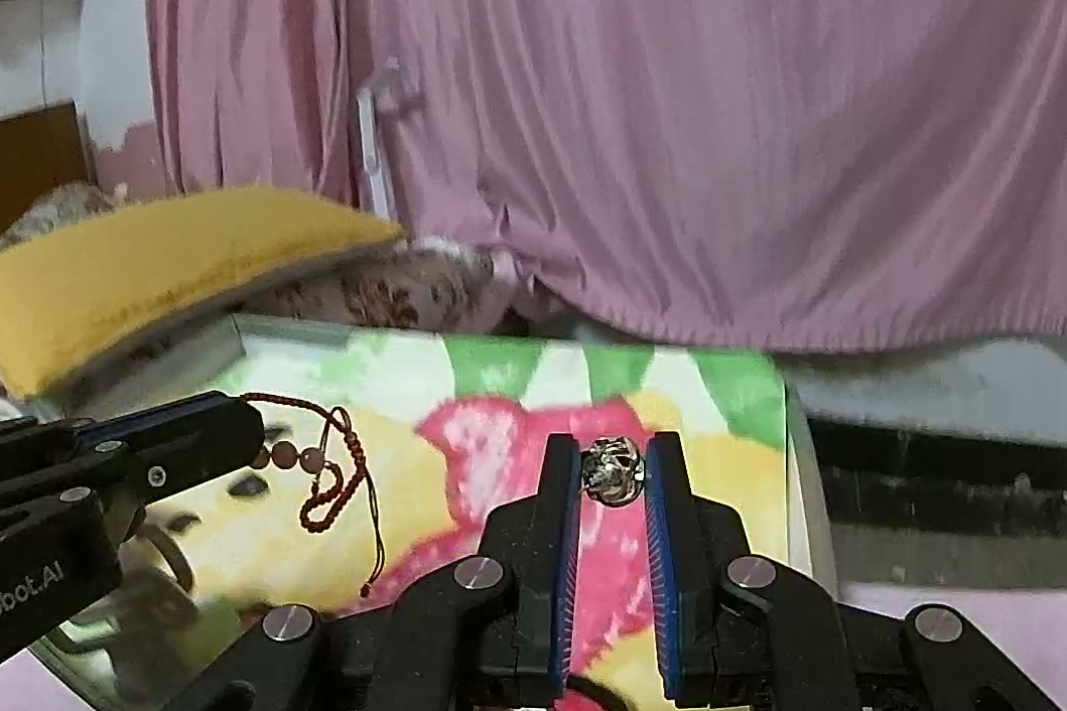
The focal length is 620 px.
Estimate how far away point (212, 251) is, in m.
0.601
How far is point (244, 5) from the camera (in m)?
1.340
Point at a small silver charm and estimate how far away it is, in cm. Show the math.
Location: (612, 463)
Endpoints: (612, 437), (612, 507)
Size in the image = 507 - 437 = 70 px
Physical size ≈ 1.4 cm
Depth = focal length * physical size / size in the image = 620 * 1.4 / 70 = 12.4 cm
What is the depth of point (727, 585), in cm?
7.6
